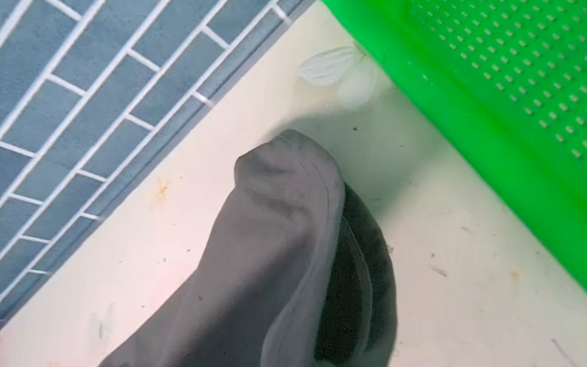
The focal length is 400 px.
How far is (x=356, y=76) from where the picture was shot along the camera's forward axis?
327mm

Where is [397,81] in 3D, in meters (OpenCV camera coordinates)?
(0.049, -0.044, 0.186)

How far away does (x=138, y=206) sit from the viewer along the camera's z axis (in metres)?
0.451

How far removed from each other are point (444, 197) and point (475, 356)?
0.089 metres

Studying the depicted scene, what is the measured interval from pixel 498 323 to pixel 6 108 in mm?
442

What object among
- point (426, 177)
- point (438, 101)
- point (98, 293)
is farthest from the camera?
point (98, 293)

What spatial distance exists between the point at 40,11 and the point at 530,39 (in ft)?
1.233

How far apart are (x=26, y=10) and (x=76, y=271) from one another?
0.289 meters

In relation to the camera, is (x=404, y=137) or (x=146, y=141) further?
(x=146, y=141)

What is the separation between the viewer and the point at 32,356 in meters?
0.487

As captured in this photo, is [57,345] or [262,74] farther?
[57,345]

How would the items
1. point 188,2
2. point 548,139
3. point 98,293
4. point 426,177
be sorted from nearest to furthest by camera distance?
1. point 548,139
2. point 426,177
3. point 188,2
4. point 98,293

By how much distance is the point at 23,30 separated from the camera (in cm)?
33.9

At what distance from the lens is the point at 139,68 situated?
40.4cm

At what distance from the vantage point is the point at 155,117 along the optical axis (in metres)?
0.455

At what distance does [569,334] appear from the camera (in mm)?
200

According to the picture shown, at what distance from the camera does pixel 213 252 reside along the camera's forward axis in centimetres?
33.7

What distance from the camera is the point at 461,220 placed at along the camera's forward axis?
0.808 feet

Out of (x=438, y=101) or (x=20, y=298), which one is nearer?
(x=438, y=101)

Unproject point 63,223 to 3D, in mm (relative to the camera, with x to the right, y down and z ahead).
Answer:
(-298, 49, 516)

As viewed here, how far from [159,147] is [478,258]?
383mm

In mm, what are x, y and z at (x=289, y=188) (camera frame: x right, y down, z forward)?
(-2, 4, 298)

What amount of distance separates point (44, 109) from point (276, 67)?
0.234m
